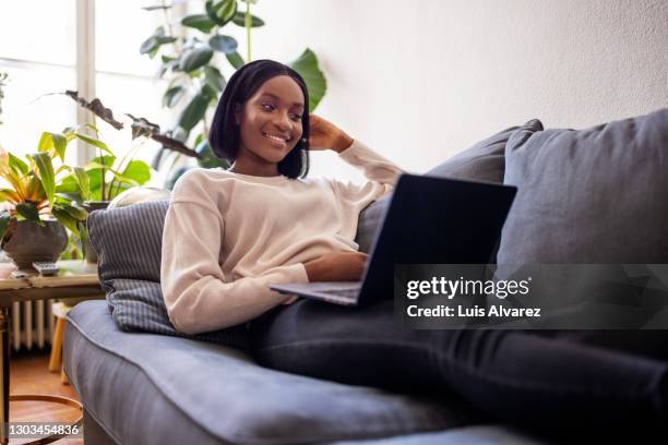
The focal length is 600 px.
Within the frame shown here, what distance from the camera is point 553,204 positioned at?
1003 millimetres

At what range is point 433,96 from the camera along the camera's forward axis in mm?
1852

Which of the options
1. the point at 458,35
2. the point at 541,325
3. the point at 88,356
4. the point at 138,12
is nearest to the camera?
the point at 541,325

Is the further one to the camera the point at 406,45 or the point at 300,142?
the point at 406,45

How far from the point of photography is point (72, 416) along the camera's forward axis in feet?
6.28

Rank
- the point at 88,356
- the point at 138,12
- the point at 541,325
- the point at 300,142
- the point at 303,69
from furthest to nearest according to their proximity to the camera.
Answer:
the point at 138,12 > the point at 303,69 > the point at 300,142 > the point at 88,356 > the point at 541,325

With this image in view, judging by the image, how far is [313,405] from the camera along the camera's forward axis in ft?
2.28

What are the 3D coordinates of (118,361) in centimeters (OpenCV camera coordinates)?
(-36, 23, 100)

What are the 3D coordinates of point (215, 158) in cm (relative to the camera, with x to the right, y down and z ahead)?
(-50, -27, 253)

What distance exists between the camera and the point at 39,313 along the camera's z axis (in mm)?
2664

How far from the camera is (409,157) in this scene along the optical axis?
1964mm

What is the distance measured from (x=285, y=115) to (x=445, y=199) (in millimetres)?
637

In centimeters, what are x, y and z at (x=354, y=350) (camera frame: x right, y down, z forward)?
(3, 18, 83)

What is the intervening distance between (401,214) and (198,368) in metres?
0.35

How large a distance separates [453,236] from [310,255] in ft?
1.32

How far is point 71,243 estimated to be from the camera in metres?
2.65

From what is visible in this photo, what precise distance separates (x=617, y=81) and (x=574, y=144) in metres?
0.43

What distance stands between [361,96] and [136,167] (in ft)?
2.76

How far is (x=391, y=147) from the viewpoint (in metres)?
2.04

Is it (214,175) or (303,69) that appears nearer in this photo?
(214,175)

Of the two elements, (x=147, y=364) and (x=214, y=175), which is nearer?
(x=147, y=364)

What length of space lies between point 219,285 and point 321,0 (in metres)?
1.66

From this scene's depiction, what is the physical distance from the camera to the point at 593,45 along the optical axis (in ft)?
4.63
